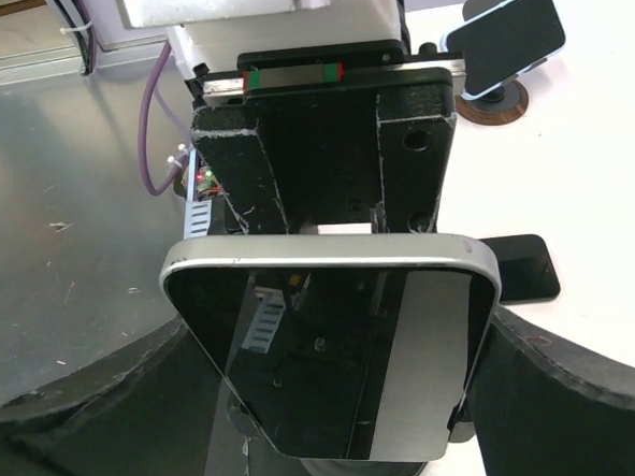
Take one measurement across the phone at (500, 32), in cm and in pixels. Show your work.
Real size ≈ 7.6 cm
Opposite edges: (489, 9), (520, 73)
Size in pixels = √((520 - 489)² + (73 - 9)²) = 71 px
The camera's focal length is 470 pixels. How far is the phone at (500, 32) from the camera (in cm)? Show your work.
Distance = focal length · real size / size in pixels = 470 · 7.6 / 71 = 50.3 cm
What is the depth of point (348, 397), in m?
0.134
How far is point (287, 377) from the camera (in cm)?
12.7
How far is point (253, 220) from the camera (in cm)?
16.2
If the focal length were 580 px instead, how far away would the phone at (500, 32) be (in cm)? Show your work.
Distance = focal length · real size / size in pixels = 580 · 7.6 / 71 = 62.1 cm
